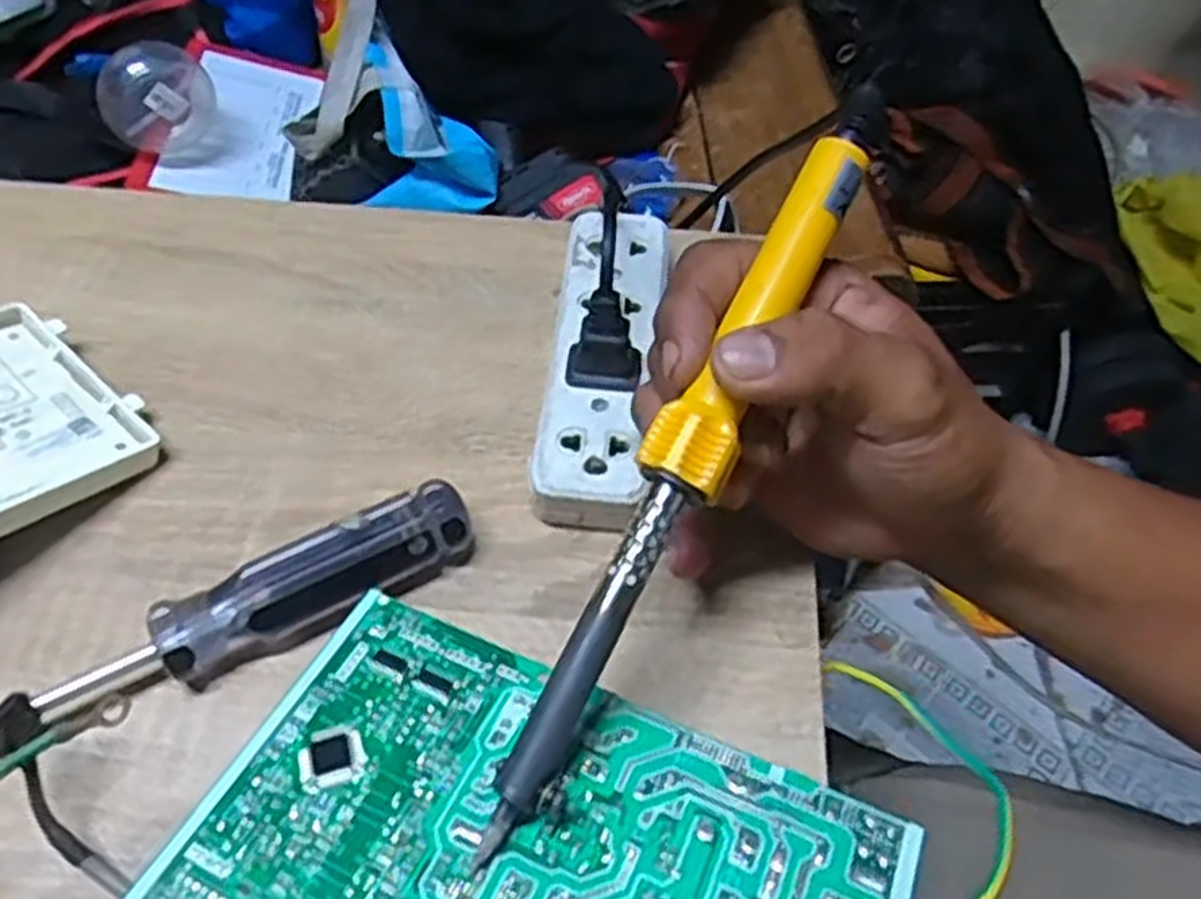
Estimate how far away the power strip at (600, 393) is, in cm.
38.1
